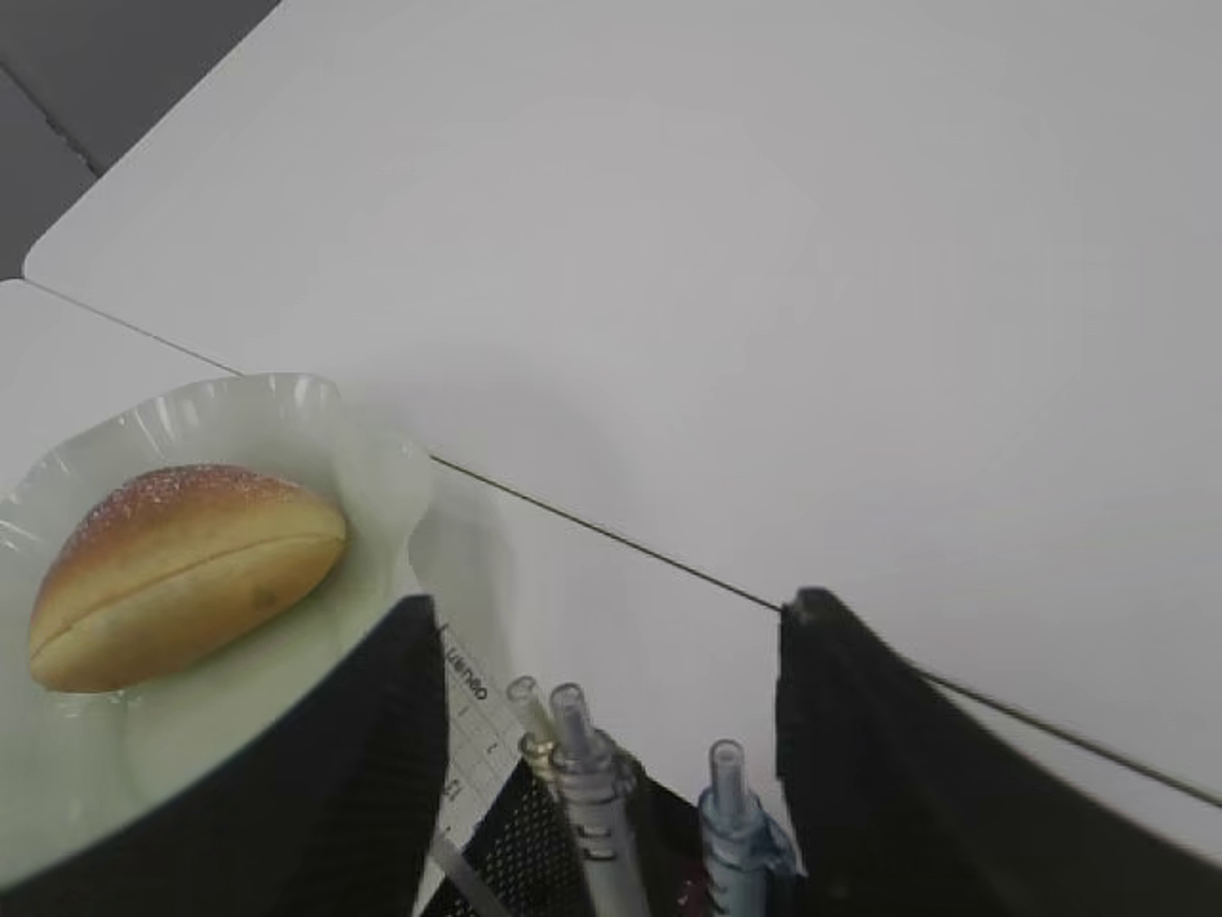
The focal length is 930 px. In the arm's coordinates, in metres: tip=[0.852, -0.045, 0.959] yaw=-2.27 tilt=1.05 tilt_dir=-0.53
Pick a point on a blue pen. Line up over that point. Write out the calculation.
Blue pen: at (749, 851)
Spot straight below the gripper: (777, 856)
Error right in the picture ≈ 0.008 m (measured parallel to the ground, though from here the point appears left of the landing spot)
Error up in the picture ≈ -0.018 m
Picture right, in the arm's axes = (cos(yaw), sin(yaw)) = (cos(-2.27), sin(-2.27)) = (-0.644, -0.765)
Picture up, in the arm's axes = (-sin(yaw), cos(yaw)) = (0.765, -0.644)
Move = error right × picture right + error up × picture up = 0.008 × (-0.644, -0.765) + (-0.018) × (0.765, -0.644) = (-0.019, 0.005) m
Goal = tip + move = (0.852, -0.045) + (-0.019, 0.005) = (0.833, -0.040) m
Distance to move = √((-0.019)² + 0.005²) = 0.01965 m
Lined up before the move (within 0.02 m)? 0.01965 < 0.02, so yes
